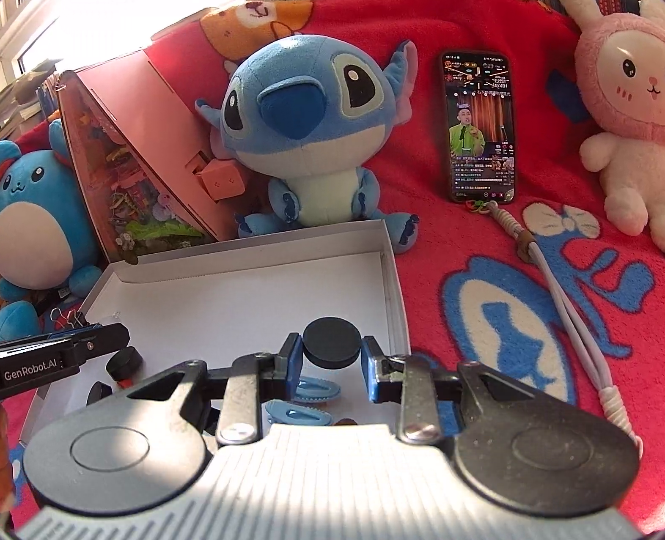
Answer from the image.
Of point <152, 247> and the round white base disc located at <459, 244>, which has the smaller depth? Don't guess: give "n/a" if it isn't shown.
n/a
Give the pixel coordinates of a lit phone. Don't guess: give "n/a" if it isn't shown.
<479, 127>
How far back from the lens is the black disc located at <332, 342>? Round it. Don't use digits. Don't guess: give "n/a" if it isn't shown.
Five inches
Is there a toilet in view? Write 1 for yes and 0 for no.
0
